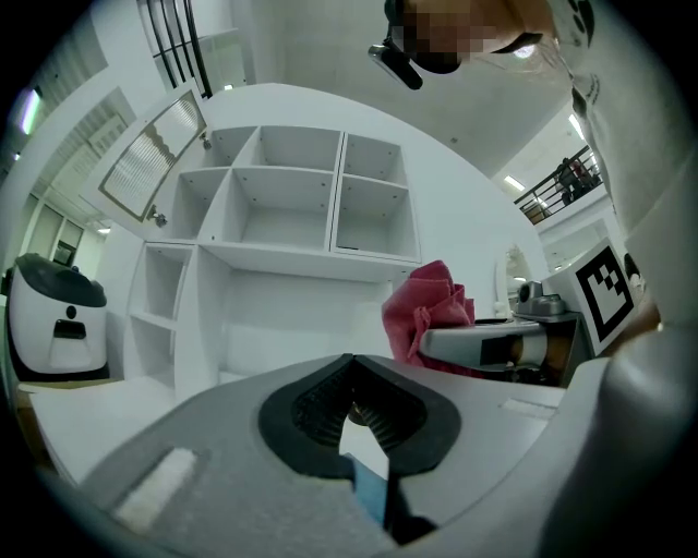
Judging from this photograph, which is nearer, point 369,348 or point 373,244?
point 369,348

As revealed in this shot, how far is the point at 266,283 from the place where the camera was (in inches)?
24.75

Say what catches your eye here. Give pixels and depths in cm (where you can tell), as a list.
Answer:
- cloth [426,310]: 11.8 cm
- notebook [373,496]

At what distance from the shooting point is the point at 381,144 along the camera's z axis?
630mm

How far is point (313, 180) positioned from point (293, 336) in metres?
0.593

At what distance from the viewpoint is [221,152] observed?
2.030ft

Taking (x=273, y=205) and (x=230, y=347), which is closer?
(x=230, y=347)

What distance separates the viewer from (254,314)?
1.945ft

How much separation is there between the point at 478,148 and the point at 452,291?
222.28 inches

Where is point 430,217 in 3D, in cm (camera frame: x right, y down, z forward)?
(45.6, -33.6, 85.4)

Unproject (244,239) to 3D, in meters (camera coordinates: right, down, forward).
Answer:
(-0.462, -0.163, 0.642)

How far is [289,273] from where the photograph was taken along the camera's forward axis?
629 mm

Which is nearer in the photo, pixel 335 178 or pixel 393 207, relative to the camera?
pixel 335 178

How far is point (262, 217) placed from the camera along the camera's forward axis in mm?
678

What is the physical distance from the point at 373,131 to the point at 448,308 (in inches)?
58.02

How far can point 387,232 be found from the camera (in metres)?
0.742

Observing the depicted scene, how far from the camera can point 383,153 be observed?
0.674 metres

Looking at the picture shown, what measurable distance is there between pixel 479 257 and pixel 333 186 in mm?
920
